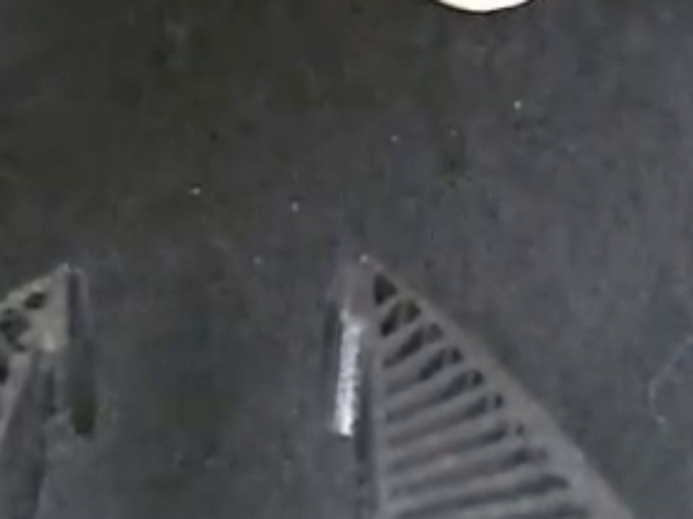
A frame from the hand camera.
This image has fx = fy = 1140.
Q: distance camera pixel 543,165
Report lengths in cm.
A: 18.1 centimetres
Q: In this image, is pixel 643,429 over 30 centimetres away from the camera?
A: No
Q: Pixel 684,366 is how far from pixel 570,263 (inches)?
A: 0.9 inches
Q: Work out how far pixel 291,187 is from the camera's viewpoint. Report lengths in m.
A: 0.166 metres
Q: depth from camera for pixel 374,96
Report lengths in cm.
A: 17.3 centimetres
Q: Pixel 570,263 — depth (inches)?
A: 7.1 inches
